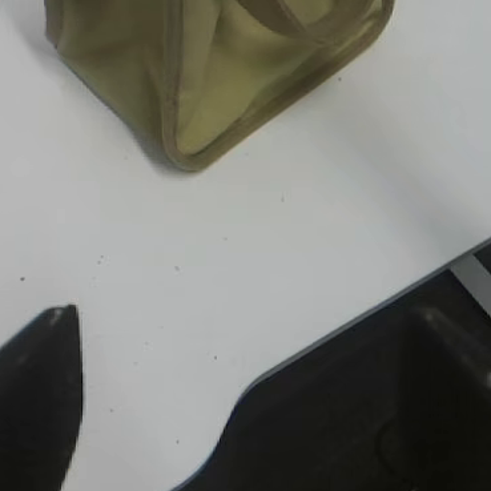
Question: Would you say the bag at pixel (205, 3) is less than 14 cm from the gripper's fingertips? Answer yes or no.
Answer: No.

